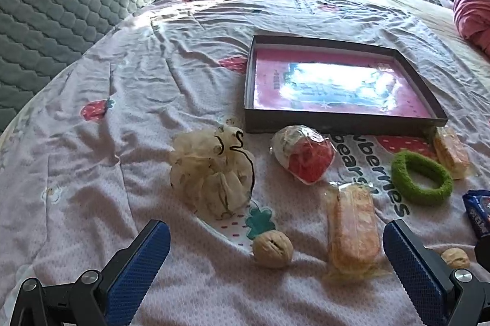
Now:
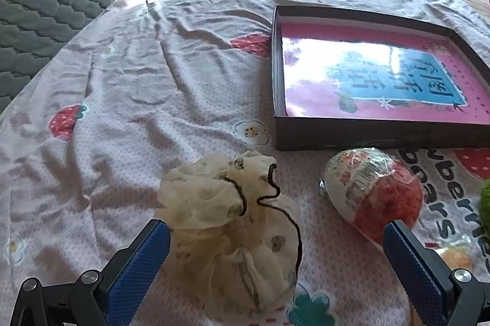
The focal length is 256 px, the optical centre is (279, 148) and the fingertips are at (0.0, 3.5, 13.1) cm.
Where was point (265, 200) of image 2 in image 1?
[234, 148]
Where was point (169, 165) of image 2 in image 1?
[176, 136]
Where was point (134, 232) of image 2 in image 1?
[152, 174]
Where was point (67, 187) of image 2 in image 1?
[100, 152]
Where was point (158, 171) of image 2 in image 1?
[169, 141]
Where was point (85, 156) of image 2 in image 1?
[116, 131]
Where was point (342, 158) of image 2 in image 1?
[283, 130]
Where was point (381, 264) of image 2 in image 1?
[308, 196]
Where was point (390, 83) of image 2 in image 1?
[332, 91]
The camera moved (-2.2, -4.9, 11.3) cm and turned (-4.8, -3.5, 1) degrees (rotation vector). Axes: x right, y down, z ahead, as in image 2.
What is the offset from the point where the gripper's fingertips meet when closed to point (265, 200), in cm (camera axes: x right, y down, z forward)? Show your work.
In image 1: (234, 148)
Lens distortion: small
Without the rotation = (234, 148) rotated by (4.8, 3.5, -1) degrees = (250, 127)
Parallax in y = 127 − 200 = -73 px
Pixels from centre = 127 − 148 = -21 px
Depth = (focal length × move down − pixels from centre × move ahead) ÷ parallax = (256 × (-4.9) − (-21) × 11.3) ÷ (-73) = (-1254.4 − (-237.3)) ÷ (-73) = -1017.1 ÷ (-73) = 13.9 cm
Right of the camera = (x − centre x) × depth ÷ focal length = (265 − 279) × 13.9 ÷ 256 = -0.8 cm
Down from the camera = (y − centre y) × depth ÷ focal length = (200 − 148) × 13.9 ÷ 256 = 2.8 cm
From the fingertips = (right, down, depth) − fingertips = (-0.8, 2.8, 13.9) − (0.0, 3.5, 13.1) = (-0.8, -0.7, 0.8) cm
If I closed now, would that point be between the fingertips? maybe
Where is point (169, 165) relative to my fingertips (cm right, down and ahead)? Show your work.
In image 1: (176, 136)
Lens distortion: small
Without the rotation = (176, 136) rotated by (4.8, 3.5, -1) degrees = (193, 117)
Parallax in y = 117 − 165 = -48 px
Pixels from centre = 117 − 148 = -31 px
Depth = (focal length × move down − pixels from centre × move ahead) ÷ parallax = (256 × (-4.9) − (-31) × 11.3) ÷ (-48) = (-1254.4 − (-350.3)) ÷ (-48) = -904.1 ÷ (-48) = 18.8 cm
Right of the camera ≈ -8.7 cm
Down from the camera ≈ 1.3 cm
From the fingertips = (right, down, depth) − fingertips = (-8.7, 1.3, 18.8) − (0.0, 3.5, 13.1) = (-8.7, -2.2, 5.7) cm
If I closed now, would that point be between the fingertips? no
